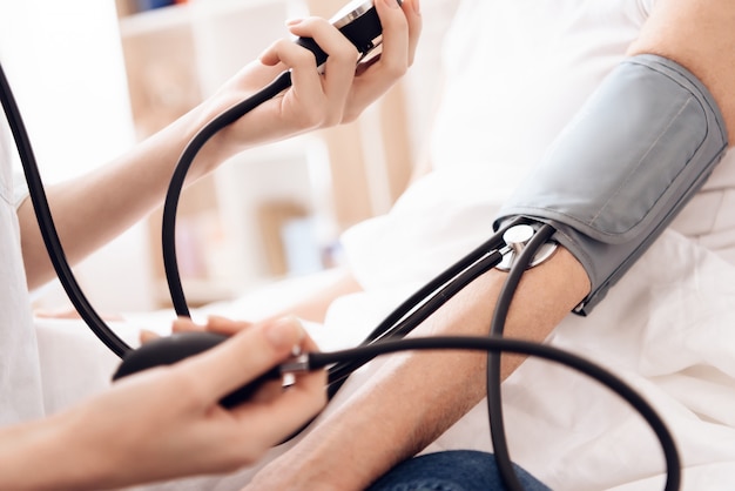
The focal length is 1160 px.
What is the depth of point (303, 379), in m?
0.556
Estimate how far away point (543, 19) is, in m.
0.942
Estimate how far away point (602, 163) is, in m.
0.728
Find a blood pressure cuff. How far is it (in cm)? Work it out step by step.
Location: (624, 168)
Edge pixels: (565, 246), (692, 74)
Size in pixels = √((692 − 565)² + (246 − 74)²) = 214 px
Real size ≈ 13.5 cm
Depth = focal length × real size / size in pixels = 1160 × 13.5 / 214 = 73.2 cm
